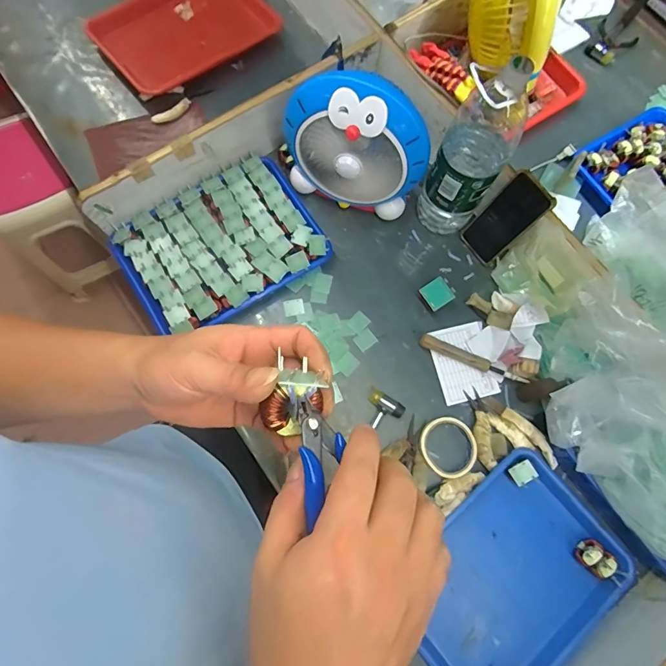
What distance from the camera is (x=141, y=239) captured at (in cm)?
73.4

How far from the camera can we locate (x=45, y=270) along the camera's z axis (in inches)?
53.98

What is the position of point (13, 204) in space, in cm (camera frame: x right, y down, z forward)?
(-89.6, -36.1, 117.6)

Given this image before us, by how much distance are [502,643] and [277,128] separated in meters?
0.945

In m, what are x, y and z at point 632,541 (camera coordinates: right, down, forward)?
(0.472, 0.328, 0.661)

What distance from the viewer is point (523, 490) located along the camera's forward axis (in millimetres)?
660

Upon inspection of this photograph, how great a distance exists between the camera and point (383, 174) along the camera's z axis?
2.268 feet

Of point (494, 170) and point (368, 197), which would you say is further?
point (368, 197)

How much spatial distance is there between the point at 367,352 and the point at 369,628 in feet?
1.810

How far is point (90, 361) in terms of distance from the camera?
0.314 meters

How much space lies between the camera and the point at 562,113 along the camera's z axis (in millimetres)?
921

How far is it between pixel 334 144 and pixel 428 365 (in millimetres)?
399

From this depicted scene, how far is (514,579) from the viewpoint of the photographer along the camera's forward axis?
0.659 metres

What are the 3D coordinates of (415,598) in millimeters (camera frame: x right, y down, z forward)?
(44, 140, 221)

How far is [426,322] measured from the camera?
75.9cm

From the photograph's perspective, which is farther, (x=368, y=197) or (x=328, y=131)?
(x=368, y=197)

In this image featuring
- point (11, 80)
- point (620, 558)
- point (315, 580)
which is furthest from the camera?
point (11, 80)

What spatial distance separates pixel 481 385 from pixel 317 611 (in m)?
0.590

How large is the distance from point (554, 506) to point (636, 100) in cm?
86.5

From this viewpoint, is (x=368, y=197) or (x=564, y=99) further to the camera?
(x=564, y=99)

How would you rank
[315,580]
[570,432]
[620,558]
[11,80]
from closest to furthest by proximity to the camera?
[315,580] → [570,432] → [620,558] → [11,80]

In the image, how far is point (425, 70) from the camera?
780mm

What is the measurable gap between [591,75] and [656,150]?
0.236 meters
